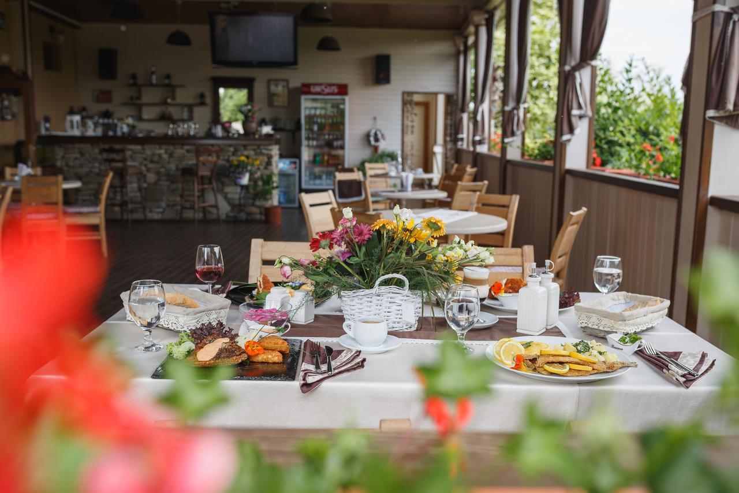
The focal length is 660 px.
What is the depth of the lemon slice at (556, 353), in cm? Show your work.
Edges: (540, 351), (569, 353)
True span ~ 7.2 cm
Span in pixels = sqrt((569 - 540)**2 + (353 - 351)**2) = 29 px
Depth = focal length * true span / span in pixels = 660 * 7.2 / 29 = 163.9 cm
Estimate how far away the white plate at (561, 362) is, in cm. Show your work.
Edges: (485, 353), (637, 365)
True span ~ 36.7 cm
Span in pixels = sqrt((637 - 485)**2 + (365 - 353)**2) = 152 px
Depth = focal length * true span / span in pixels = 660 * 36.7 / 152 = 159.4 cm
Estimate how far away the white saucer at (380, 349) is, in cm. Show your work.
Edges: (338, 343), (401, 344)
True span ~ 17.3 cm
Span in pixels = sqrt((401 - 338)**2 + (344 - 343)**2) = 63 px
Depth = focal length * true span / span in pixels = 660 * 17.3 / 63 = 181.2 cm
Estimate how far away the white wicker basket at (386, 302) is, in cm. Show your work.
Edges: (340, 302), (421, 302)
True span ~ 24.5 cm
Span in pixels = 421 - 340 = 81 px
Depth = focal length * true span / span in pixels = 660 * 24.5 / 81 = 199.6 cm
